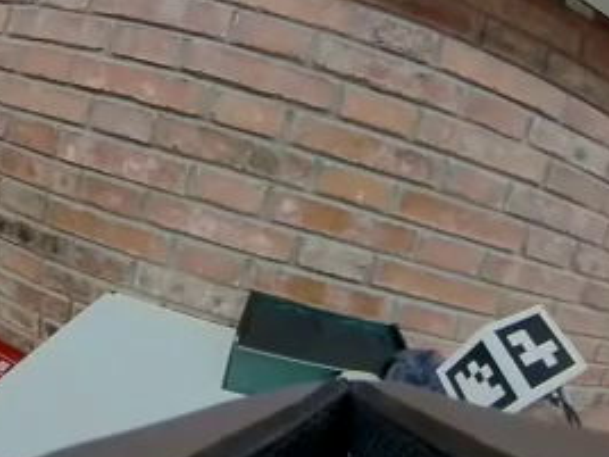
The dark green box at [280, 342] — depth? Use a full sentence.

In camera coordinates, the dark green box at [280, 342] has a depth of 0.425 m.

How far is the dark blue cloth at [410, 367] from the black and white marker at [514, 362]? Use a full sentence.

From the dark blue cloth at [410, 367] to the black and white marker at [514, 362] it is 0.157 m.

